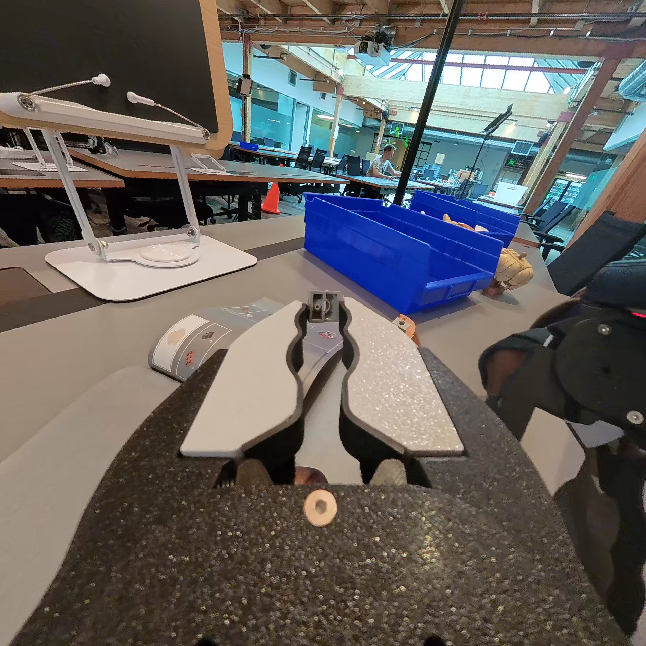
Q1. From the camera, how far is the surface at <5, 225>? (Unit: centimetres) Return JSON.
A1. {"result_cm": 140.5}

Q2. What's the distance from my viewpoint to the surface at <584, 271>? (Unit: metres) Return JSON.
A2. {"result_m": 0.876}

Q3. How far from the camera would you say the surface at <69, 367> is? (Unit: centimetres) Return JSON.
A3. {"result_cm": 20.9}

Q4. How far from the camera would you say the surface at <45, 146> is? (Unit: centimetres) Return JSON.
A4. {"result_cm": 143.4}

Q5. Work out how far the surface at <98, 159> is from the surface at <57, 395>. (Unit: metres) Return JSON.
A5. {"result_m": 1.770}

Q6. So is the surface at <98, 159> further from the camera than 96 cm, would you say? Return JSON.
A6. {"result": true}

